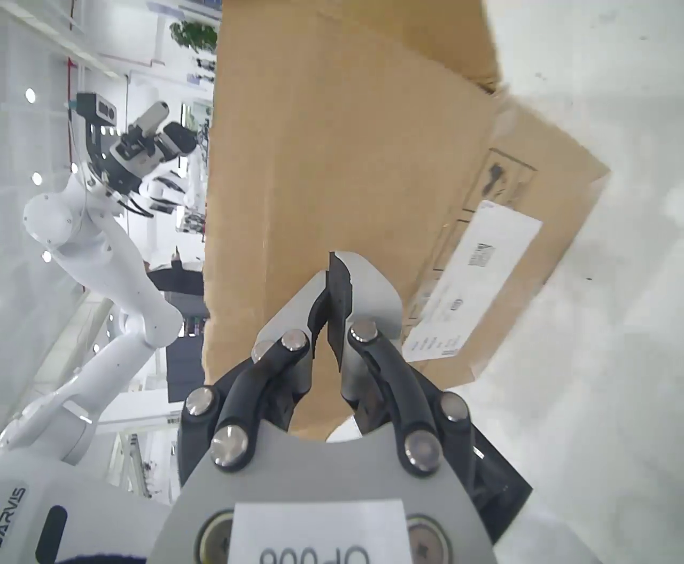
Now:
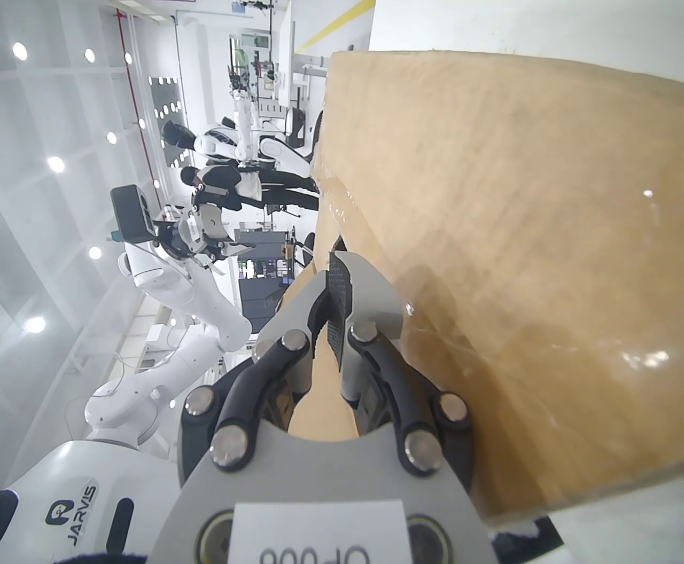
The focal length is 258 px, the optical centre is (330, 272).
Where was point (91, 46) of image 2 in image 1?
[34, 87]
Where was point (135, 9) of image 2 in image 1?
[88, 61]
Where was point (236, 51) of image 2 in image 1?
[187, 115]
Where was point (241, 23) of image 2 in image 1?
[194, 93]
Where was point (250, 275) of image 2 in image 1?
[178, 333]
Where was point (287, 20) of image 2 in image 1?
hidden
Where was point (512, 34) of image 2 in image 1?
hidden
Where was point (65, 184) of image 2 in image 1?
out of view
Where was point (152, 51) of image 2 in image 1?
hidden
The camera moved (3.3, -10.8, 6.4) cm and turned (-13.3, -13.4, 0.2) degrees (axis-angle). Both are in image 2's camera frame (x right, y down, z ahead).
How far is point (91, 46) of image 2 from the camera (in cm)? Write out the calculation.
Same point in image 1: (34, 87)
Lens distortion: too large to triangulate
Depth ≈ 412.3 cm
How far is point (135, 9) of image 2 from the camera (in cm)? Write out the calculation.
Same point in image 1: (88, 61)
Lens distortion: too large to triangulate
Depth ≈ 459.1 cm
